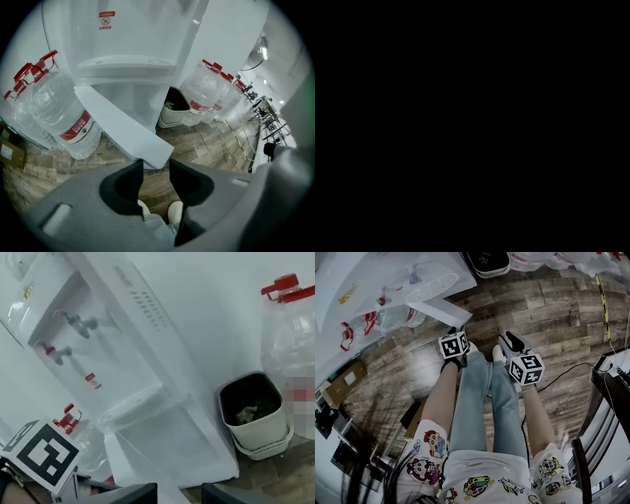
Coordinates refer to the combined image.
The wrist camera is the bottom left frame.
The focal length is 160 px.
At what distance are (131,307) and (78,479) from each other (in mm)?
320

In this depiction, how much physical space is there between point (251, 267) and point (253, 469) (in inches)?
27.41

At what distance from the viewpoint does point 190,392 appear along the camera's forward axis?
0.387 meters

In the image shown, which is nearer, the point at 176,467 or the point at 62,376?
the point at 62,376

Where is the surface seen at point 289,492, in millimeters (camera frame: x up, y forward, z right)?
(-332, 304, 388)

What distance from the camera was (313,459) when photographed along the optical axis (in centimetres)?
32.7

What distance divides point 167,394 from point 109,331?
0.185m

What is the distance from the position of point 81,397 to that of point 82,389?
0.082 feet

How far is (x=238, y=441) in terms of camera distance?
1.508 ft

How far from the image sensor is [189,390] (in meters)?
0.389

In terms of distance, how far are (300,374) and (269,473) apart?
34.5 cm

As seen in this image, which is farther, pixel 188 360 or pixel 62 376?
pixel 188 360

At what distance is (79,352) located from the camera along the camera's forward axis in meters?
0.394

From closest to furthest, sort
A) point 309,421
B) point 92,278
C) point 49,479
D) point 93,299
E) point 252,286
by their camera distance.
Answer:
point 49,479
point 92,278
point 93,299
point 309,421
point 252,286

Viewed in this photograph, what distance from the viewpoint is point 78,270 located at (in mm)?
277

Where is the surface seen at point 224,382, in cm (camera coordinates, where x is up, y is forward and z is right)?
(-1.4, 62.4, 27.3)

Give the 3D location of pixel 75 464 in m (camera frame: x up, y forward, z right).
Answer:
(-0.094, 0.161, -0.097)

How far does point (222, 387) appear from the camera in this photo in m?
0.623

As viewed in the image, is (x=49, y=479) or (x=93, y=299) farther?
(x=93, y=299)

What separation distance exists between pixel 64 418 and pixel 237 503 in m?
0.651

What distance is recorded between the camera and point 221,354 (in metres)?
0.582

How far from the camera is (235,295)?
486mm

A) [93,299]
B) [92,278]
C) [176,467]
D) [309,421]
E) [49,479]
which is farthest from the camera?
[176,467]
